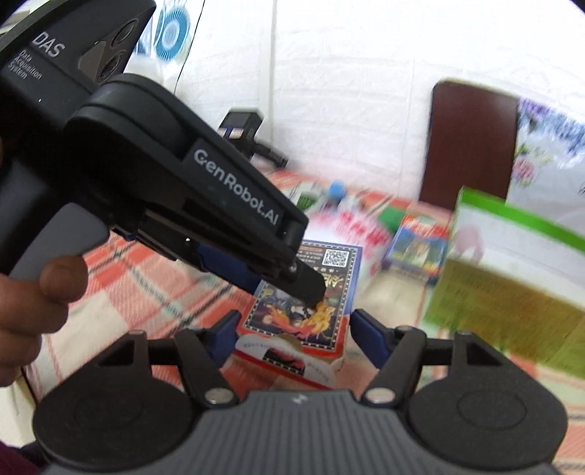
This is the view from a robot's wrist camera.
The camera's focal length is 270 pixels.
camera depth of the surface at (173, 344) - 81 mm.
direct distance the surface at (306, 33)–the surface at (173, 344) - 643 mm.
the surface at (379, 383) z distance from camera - 62 mm.
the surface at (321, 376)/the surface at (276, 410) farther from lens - The surface at (321, 376).
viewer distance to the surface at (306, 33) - 459 mm.
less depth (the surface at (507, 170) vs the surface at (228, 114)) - The surface at (507, 170).
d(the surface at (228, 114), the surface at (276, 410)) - 623 mm.
